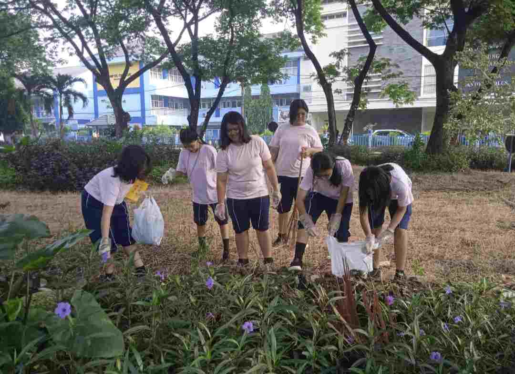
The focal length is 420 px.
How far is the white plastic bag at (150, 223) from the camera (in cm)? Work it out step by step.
Endpoints: (150, 195), (146, 244)
Physical span ≈ 36.6 cm
Span in pixels = √((150 - 146)² + (244 - 195)²) = 49 px
Distance = focal length × physical span / span in pixels = 420 × 36.6 / 49 = 313.7 cm
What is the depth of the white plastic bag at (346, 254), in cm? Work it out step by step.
Endpoints: (329, 256), (372, 256)
Physical span ≈ 27.8 cm
Span in pixels = 372 - 329 = 43 px
Distance = focal length × physical span / span in pixels = 420 × 27.8 / 43 = 271.5 cm
